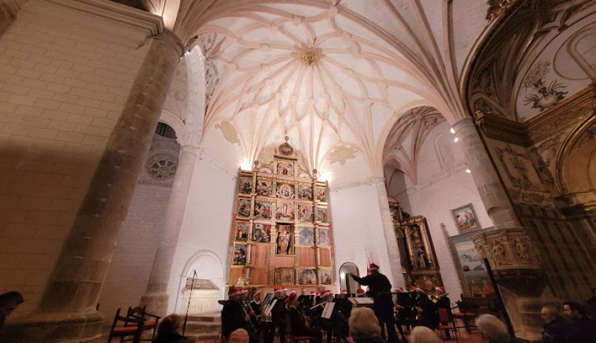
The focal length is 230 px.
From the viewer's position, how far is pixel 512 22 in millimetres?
7648

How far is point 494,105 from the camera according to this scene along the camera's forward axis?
8945mm

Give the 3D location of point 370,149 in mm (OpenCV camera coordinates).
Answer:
(4326, -1320, 13883)

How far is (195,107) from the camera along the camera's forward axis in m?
10.1

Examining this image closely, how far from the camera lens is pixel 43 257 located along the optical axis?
109 inches

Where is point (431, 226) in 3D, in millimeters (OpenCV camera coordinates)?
(7510, 3070, 13195)

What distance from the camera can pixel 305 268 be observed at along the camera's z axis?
11.7 metres

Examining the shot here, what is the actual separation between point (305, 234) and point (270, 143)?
600 cm

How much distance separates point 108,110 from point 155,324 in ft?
16.6

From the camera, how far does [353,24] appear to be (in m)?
9.88

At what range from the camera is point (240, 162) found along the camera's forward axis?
13273 millimetres

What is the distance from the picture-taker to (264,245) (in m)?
11.6

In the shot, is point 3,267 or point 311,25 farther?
point 311,25

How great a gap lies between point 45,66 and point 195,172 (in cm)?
617

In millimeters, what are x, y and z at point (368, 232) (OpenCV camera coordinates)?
(3741, 3235, 12352)

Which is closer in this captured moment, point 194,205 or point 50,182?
point 50,182

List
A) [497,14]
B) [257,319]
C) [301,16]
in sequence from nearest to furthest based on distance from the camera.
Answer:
[257,319] < [497,14] < [301,16]

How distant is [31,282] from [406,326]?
7.58m

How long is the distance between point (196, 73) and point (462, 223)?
14.0 meters

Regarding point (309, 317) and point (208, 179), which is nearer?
point (309, 317)

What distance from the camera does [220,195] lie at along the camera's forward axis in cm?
1121

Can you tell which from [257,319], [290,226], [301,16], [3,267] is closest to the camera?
[3,267]

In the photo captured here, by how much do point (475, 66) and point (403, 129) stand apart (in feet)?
21.4
